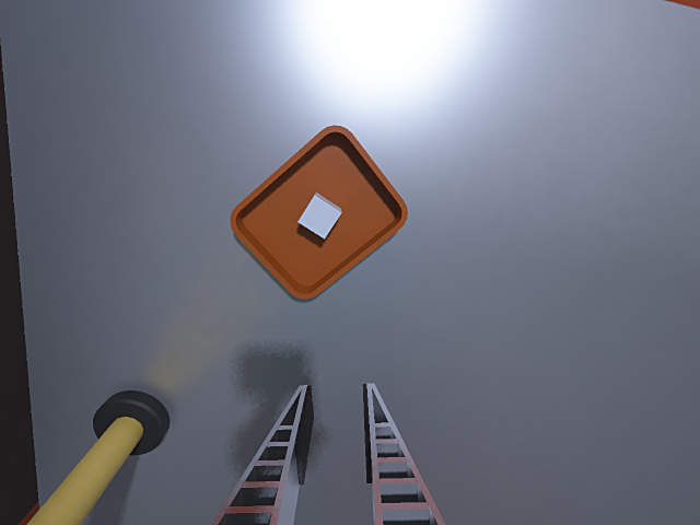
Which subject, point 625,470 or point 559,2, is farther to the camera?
point 625,470

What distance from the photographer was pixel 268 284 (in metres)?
0.42

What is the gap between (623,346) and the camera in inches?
18.11

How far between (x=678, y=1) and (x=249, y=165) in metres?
1.29

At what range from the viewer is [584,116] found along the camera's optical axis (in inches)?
14.76

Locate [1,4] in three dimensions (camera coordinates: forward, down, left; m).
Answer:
(0.327, -0.246, 0.332)

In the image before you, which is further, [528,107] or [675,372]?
[675,372]

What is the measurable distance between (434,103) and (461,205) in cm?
11.5

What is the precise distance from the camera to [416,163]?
0.38m

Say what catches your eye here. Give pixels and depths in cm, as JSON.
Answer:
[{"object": "tray", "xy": [292, 194], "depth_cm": 38.4}, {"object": "cube", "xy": [319, 216], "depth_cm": 35.9}]

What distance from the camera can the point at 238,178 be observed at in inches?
14.97

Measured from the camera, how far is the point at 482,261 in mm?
419

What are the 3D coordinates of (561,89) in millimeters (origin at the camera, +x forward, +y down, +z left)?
(366, -185, -226)

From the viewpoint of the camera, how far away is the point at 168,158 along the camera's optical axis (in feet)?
1.22

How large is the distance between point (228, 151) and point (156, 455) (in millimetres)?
432

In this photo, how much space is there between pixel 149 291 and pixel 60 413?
22.6 cm

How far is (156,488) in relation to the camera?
0.50 meters

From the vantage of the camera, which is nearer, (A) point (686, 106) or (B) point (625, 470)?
(A) point (686, 106)
